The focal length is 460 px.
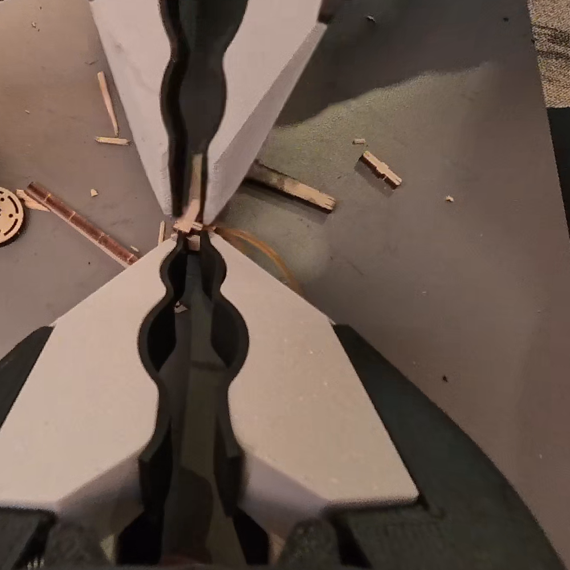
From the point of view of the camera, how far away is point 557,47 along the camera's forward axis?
54.56 inches

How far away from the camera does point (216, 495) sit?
0.456 ft

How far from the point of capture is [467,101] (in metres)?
0.221

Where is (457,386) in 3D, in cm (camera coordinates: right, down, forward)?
(5.8, 3.7, 18.0)

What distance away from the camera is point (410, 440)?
0.076 m

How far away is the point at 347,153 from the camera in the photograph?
19.3 centimetres

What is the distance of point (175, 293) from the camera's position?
0.401ft

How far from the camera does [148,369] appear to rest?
82mm

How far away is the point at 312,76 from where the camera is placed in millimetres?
198

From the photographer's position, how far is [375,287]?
180 millimetres
